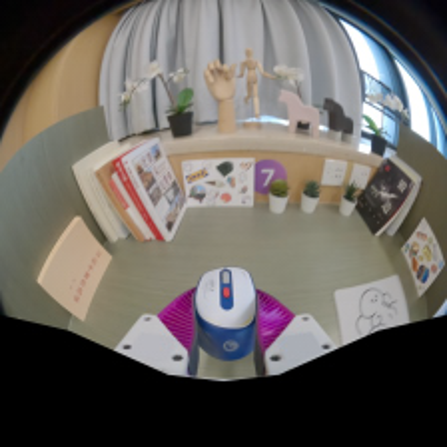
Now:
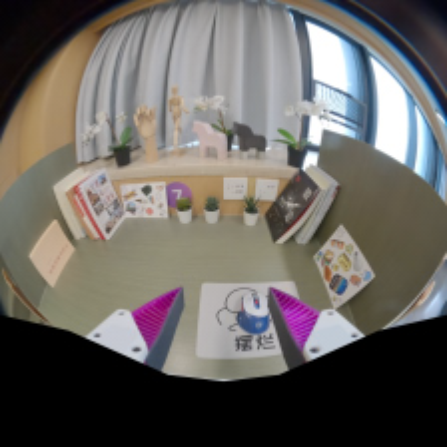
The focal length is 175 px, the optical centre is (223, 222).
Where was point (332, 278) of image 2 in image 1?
[418, 268]
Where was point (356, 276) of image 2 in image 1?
[434, 265]
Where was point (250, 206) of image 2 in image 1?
[349, 194]
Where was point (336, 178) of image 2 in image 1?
[418, 172]
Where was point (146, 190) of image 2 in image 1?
[224, 169]
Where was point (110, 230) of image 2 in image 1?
[172, 226]
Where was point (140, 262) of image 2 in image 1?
hidden
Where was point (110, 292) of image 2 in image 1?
hidden
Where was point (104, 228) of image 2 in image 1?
[164, 223]
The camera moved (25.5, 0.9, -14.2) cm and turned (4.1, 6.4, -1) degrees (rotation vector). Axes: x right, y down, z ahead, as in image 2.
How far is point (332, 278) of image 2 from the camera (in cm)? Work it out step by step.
Match in image 1: (418, 268)
Lens distortion: too large to triangulate
Depth by eye ~ 41.3 cm
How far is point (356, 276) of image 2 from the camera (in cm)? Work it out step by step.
Match in image 1: (434, 265)
Lens distortion: too large to triangulate
Depth by eye ~ 33.3 cm
